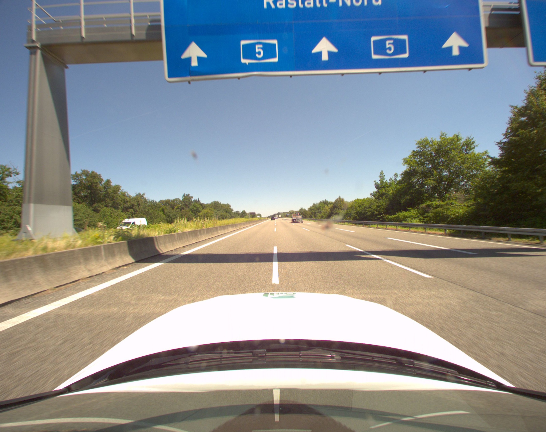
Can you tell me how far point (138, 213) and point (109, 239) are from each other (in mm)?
76063

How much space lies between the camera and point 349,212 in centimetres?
4223

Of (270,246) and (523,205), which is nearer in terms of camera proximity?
(270,246)

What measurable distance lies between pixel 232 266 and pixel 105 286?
3083 mm

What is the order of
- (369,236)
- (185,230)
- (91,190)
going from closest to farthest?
(185,230) → (369,236) → (91,190)

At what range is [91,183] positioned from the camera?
54.5 m

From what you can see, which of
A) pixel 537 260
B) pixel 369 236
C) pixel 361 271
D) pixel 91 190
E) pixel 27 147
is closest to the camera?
pixel 361 271

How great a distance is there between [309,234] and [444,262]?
11.7m

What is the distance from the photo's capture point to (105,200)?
57.8m

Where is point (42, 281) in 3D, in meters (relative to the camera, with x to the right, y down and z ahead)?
(-4.97, 1.39, 4.34)

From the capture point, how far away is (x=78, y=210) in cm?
4164

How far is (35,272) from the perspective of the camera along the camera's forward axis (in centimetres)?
428

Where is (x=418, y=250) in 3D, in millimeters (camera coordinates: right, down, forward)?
(5958, 1493, 8569)

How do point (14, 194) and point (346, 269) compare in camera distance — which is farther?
point (14, 194)

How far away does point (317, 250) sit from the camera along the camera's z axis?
922cm

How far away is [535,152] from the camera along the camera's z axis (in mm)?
12946

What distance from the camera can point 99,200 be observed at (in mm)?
58601

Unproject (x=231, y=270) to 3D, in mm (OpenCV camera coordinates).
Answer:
(-1320, 1594, 5960)

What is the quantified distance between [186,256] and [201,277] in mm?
3284

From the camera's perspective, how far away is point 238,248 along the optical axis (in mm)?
10347

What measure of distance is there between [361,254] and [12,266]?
9309 millimetres

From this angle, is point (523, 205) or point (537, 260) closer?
point (537, 260)

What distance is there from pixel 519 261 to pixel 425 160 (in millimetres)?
24185
